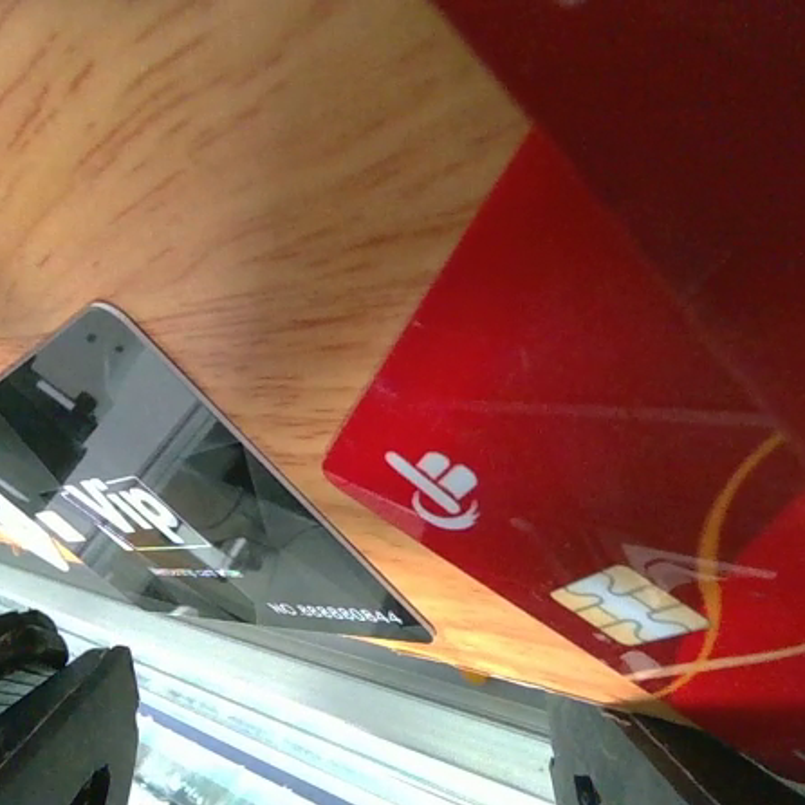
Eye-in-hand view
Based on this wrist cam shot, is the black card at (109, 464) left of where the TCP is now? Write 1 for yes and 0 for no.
1
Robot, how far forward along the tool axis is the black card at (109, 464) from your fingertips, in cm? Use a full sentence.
Along where the gripper points, the separation between its tips and the black card at (109, 464) is 1.2 cm.
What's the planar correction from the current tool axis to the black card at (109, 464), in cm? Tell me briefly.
You'd move 3.2 cm left and 2.6 cm up.
